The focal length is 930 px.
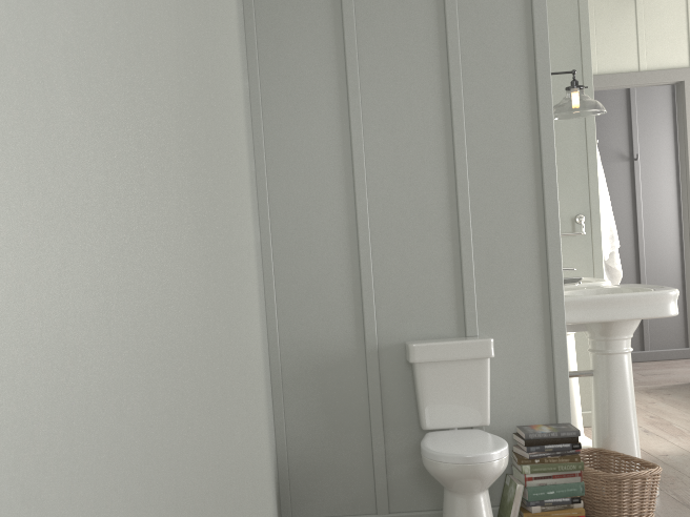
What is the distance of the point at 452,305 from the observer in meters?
3.75

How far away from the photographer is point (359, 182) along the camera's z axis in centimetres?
371

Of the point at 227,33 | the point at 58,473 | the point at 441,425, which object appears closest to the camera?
the point at 58,473

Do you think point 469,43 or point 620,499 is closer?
point 469,43

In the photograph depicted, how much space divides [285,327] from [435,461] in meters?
0.82

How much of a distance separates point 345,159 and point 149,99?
9.65ft

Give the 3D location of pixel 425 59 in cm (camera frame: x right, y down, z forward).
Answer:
(31, -78, 372)

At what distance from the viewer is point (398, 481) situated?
148 inches

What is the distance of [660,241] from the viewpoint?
26.2ft

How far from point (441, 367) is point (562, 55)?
8.65 ft

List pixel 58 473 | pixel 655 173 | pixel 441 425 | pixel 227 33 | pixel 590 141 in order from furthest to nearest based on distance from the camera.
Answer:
pixel 655 173, pixel 590 141, pixel 441 425, pixel 227 33, pixel 58 473

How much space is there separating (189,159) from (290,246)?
2.61 meters

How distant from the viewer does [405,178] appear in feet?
12.2

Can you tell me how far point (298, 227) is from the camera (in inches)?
146

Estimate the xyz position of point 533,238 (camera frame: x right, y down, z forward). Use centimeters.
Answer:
(74, -8, 376)

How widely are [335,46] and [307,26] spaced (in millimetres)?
133

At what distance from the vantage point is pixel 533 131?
3756mm

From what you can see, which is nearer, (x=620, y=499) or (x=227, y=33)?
(x=227, y=33)

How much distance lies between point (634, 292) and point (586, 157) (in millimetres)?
1781

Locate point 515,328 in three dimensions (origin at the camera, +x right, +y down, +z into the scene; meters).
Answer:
(0.67, 0.28, 3.77)

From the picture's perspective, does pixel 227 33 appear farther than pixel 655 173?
No

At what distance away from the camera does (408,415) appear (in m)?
3.75

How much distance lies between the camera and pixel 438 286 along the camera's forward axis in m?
3.74
